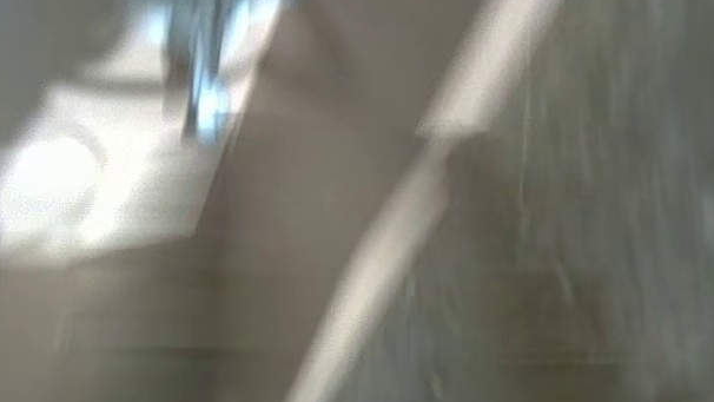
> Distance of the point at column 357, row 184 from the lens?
0.260m.
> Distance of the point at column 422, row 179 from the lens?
0.242m.
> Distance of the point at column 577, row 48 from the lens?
0.337m.
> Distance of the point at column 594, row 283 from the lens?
0.330m.
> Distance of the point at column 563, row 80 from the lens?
0.343m.
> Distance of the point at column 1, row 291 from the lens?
0.335m.
